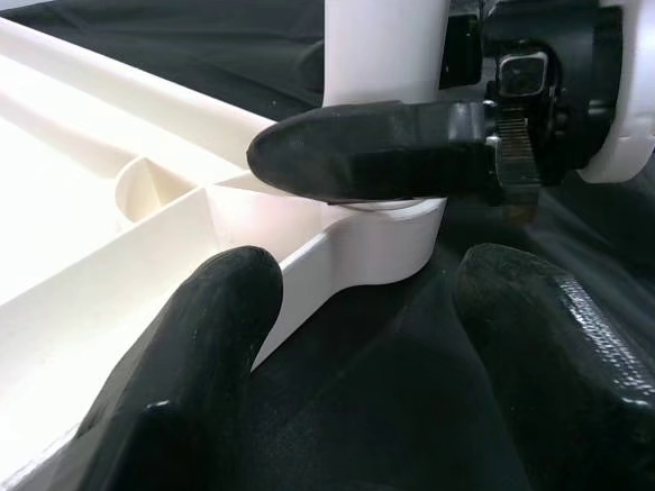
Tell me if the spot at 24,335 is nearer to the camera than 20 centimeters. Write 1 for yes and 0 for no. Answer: 1
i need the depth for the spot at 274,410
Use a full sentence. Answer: The distance between the lens and the spot at 274,410 is 13.1 centimeters.
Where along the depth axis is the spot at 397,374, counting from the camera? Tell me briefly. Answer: The spot at 397,374 is at a depth of 13.9 centimeters.
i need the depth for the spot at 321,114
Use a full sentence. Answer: The camera is separated from the spot at 321,114 by 10.2 centimeters.
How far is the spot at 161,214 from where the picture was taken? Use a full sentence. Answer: Judging by eye, the spot at 161,214 is 14.2 centimeters from the camera.
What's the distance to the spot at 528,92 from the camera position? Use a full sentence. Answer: The camera is separated from the spot at 528,92 by 10.6 centimeters.
